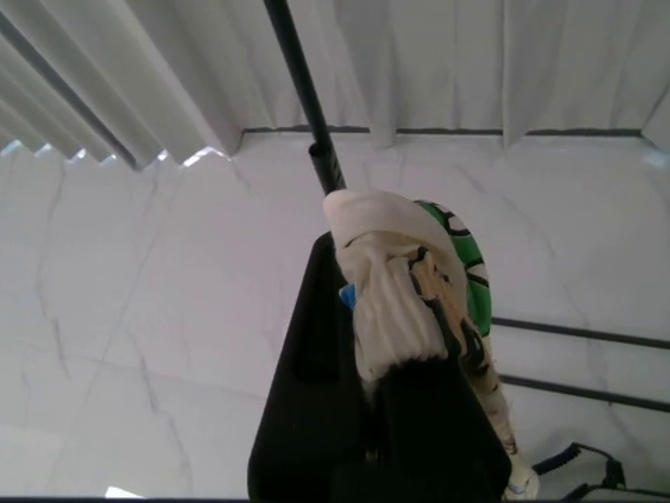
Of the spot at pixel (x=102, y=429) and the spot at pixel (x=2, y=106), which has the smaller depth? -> Looks like the spot at pixel (x=102, y=429).
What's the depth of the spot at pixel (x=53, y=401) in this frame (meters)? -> The spot at pixel (x=53, y=401) sits about 1.32 meters away.
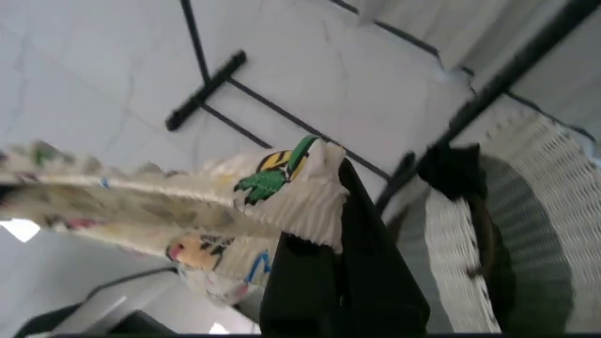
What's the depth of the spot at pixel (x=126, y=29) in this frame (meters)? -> The spot at pixel (x=126, y=29) sits about 1.17 meters away.
